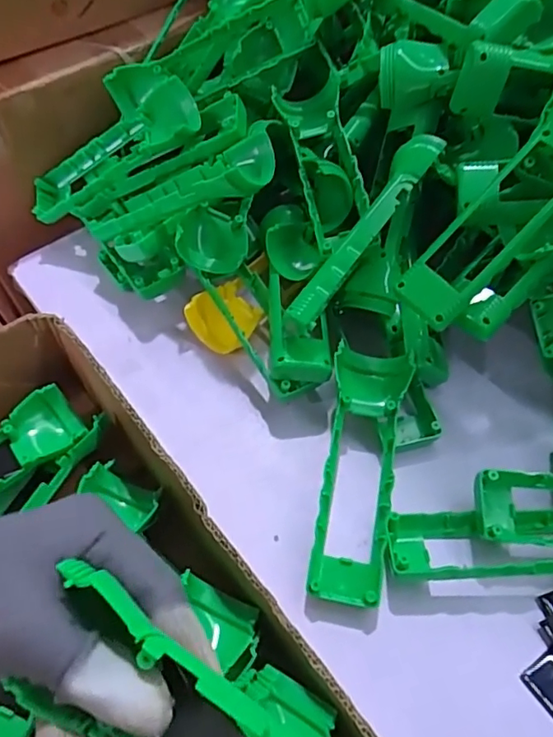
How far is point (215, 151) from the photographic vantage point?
1.307 ft

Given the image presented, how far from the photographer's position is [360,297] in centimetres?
39.1

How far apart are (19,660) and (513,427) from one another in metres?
0.327

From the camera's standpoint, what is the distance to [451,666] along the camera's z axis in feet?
1.006

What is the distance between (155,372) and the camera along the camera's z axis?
420 millimetres

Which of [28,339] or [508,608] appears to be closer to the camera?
[508,608]

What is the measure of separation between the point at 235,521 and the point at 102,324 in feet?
0.662

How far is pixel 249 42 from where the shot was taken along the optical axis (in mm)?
431

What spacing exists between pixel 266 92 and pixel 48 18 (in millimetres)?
181

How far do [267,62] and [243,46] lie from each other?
0.022 metres

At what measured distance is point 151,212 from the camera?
0.403 meters

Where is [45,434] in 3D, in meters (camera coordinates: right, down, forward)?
(-0.162, 0.046, 0.385)

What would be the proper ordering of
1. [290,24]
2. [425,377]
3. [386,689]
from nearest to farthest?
1. [386,689]
2. [425,377]
3. [290,24]

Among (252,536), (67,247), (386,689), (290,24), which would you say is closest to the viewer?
(386,689)

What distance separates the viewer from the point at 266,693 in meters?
0.250

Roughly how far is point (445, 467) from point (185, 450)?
17.8cm

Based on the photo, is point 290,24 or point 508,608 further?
point 290,24

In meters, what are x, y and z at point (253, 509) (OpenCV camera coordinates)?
(-0.015, 0.092, 0.357)

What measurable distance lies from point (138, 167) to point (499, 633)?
1.352ft

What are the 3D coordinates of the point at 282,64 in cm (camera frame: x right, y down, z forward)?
(0.5, -24.2, 43.7)

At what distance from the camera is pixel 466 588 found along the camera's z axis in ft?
1.063

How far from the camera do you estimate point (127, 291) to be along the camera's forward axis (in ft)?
1.500
